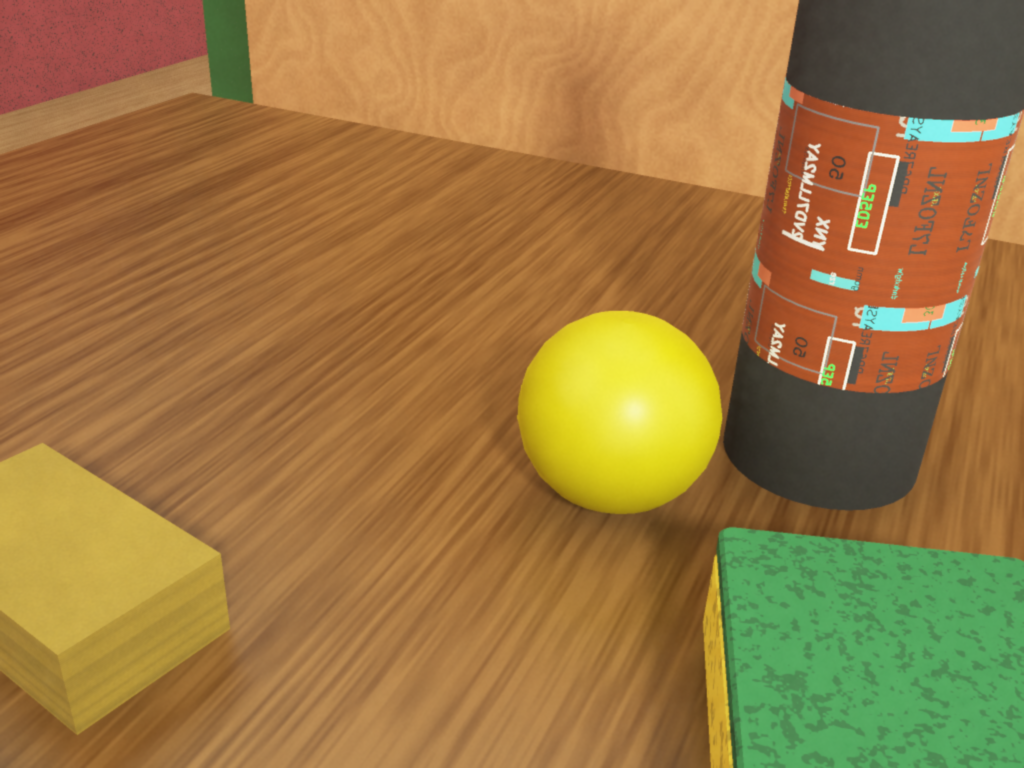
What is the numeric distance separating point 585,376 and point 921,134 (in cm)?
10.0

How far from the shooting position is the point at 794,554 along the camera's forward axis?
236mm

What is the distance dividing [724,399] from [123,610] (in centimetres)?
21.0

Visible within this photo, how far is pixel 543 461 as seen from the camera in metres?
0.277

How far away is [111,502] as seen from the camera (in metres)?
0.253

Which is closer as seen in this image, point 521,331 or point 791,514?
point 791,514

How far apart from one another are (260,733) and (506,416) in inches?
5.63

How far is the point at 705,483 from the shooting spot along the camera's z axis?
311 mm

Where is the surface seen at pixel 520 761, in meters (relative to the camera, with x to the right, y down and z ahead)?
(0.002, 0.080, 0.219)

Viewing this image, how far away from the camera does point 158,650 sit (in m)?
0.232

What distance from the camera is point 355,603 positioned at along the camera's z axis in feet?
0.851

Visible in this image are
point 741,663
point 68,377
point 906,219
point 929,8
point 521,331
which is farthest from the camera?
point 521,331

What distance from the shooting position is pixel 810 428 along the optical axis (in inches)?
11.49

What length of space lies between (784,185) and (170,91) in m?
3.315

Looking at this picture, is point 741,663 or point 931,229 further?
point 931,229

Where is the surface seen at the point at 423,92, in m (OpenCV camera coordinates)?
(-0.058, -0.192, 0.680)

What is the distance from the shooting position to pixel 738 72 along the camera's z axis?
58.8 cm
